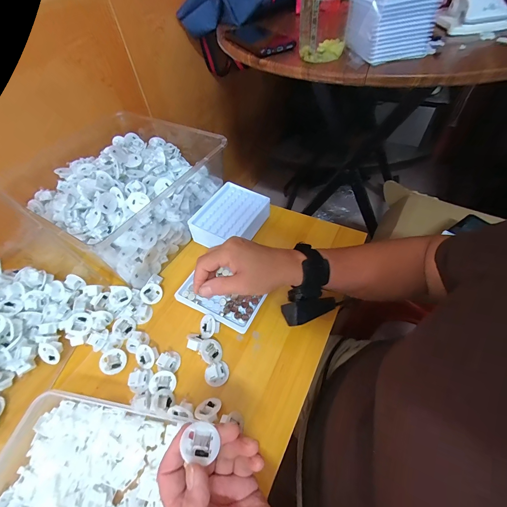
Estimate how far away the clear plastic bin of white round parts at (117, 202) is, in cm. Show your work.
Endpoints: (222, 136), (115, 274)
Actual span ≈ 33.6 cm
Span in the image = √((222 − 115)² + (274 − 136)²) = 175 px
Focal length ≈ 270 px
Depth = focal length × actual span / span in the image = 270 × 33.6 / 175 = 51.8 cm
